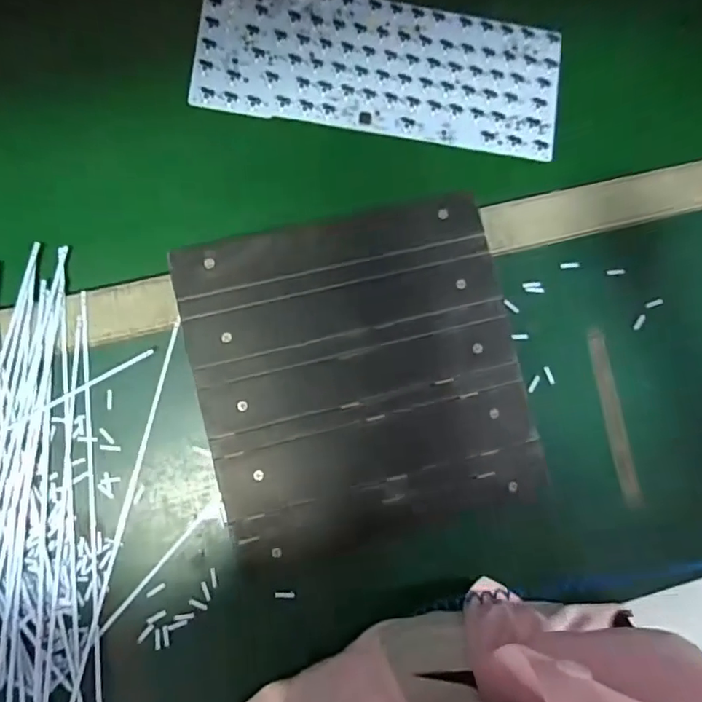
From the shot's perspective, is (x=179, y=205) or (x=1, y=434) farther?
(x=179, y=205)

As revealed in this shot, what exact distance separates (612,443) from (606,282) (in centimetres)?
13.6

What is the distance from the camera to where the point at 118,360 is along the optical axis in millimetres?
404

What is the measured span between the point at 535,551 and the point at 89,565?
33.4 cm

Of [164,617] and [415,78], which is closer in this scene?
[164,617]

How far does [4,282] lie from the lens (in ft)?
1.30

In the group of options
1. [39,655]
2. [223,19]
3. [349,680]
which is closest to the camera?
[349,680]

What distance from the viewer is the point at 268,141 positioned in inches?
17.59

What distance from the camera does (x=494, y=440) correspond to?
0.43 meters

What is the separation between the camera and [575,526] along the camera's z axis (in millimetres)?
433

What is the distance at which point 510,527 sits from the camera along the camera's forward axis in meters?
0.43

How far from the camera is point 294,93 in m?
0.45

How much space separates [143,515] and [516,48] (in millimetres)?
500

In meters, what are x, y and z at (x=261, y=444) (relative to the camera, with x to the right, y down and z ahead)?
(-0.068, 0.070, 0.403)

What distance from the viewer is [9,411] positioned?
38.4 cm

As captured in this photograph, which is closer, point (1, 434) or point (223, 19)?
point (1, 434)

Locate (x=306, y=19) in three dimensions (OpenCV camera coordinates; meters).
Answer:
(-0.038, -0.283, 0.459)

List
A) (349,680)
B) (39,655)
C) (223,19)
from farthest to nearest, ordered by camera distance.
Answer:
(223,19), (39,655), (349,680)

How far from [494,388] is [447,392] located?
0.04 metres

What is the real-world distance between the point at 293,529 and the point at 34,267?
0.919 ft

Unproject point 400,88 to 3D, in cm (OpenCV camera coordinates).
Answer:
(4.2, -22.5, 46.6)

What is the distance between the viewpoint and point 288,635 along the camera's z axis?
16.01 inches

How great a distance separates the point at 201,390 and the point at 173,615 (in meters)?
0.17
